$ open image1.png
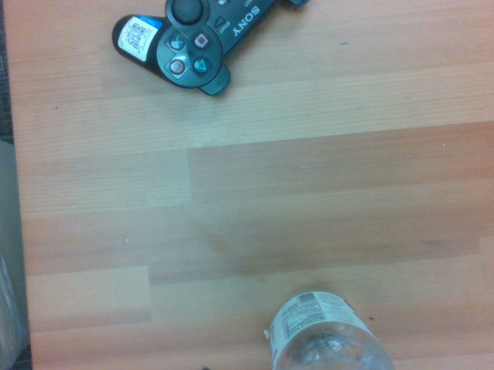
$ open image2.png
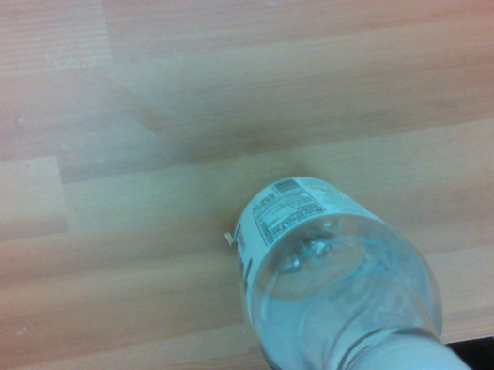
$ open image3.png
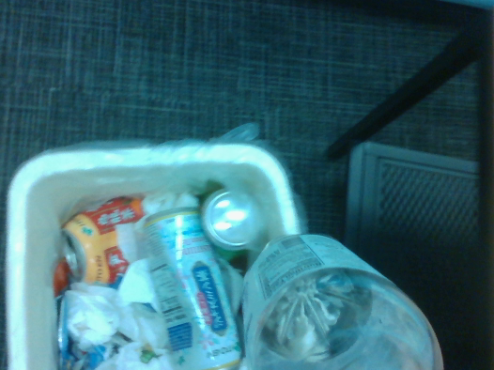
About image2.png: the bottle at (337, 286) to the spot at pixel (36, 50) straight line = 20.3 cm
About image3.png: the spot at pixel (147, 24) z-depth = 74.5 cm
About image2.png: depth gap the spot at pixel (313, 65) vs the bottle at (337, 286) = 13.0 cm
